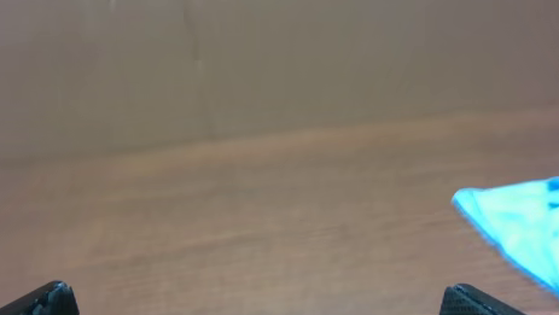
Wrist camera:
Input: Quick one: depth of the surface at x=97, y=54? (Unit: centimetres) A rough figure will do. Answer in a sentence.
Output: Seen from the camera, the surface at x=97, y=54 lies at a depth of 58 cm.
Input: Is the surface at x=245, y=297 nearer to the camera than the surface at x=459, y=17, or the other way round? Answer in a sentence.
Output: Out of the surface at x=459, y=17 and the surface at x=245, y=297, closest to the camera is the surface at x=245, y=297.
Input: Is the surface at x=449, y=176 more in the foreground than the surface at x=426, y=97? Return a boolean.
Output: true
Input: Distance of the surface at x=97, y=54 relative to the surface at x=459, y=17? (Unit: centimetres) A rough figure will do. Answer in a sentence.
Output: The surface at x=459, y=17 and the surface at x=97, y=54 sit about 53 cm from each other.
Input: If I drew a straight line from the surface at x=77, y=115 to the surface at x=426, y=97, how long would it be? (Unit: centimetres) A rough figure will do. Answer in a sentence.
Output: The real-world distance between the surface at x=77, y=115 and the surface at x=426, y=97 is approximately 56 cm.
